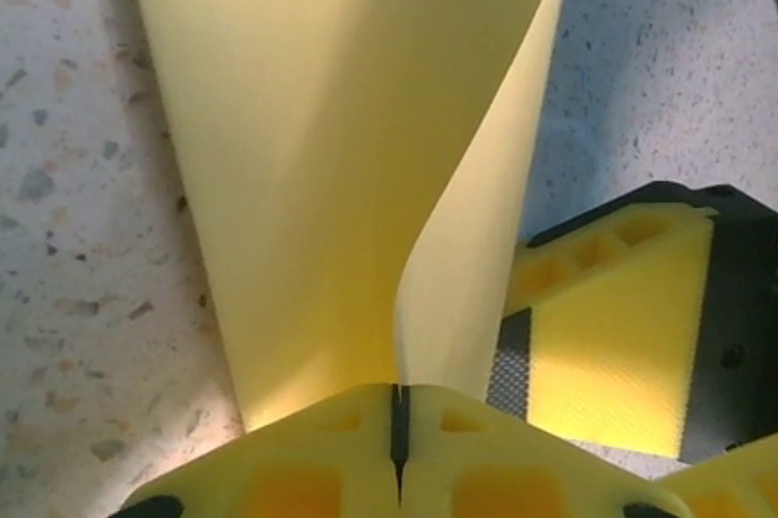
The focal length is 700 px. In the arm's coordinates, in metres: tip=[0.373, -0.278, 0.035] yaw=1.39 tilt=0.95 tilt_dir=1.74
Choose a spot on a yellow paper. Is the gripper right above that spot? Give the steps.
Yellow paper: pixel (350, 27)
Spot straight below the gripper: (292, 375)
Error right in the image: about 0.011 m
Error up in the image: about 0.052 m
Image right, in the arm's axes = (cos(yaw), sin(yaw)) = (cos(1.39), sin(1.39)) = (0.180, 0.984)
Image up, in the arm's axes = (-sin(yaw), cos(yaw)) = (-0.984, 0.180)
Move = error right * image right + error up * image up = 0.011 * (0.180, 0.984) + 0.052 * (-0.984, 0.180) = (-0.049, 0.020) m
New position = tip + move = (0.373, -0.278) + (-0.049, 0.020) = (0.324, -0.258) m
Length of the move = sqrt((-0.049)^2 + 0.020^2) = 0.053 m
Lined up (within 0.02 m)? 0.053 >= 0.02, so no
